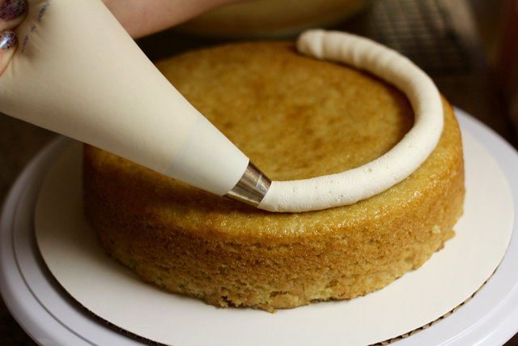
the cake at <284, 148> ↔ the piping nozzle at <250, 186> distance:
6 cm.
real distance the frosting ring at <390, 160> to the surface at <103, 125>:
15 cm.
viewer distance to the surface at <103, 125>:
33 cm.
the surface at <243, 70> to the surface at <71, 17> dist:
18 cm.
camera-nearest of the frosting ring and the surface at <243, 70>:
The frosting ring.
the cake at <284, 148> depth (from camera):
41 cm.
